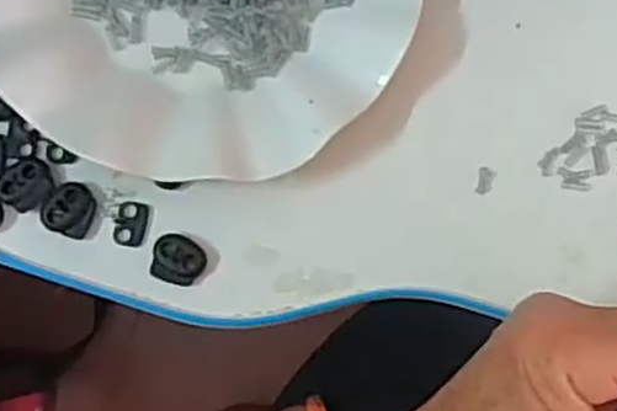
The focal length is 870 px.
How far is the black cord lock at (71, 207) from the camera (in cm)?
35.0
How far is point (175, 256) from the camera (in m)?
0.35
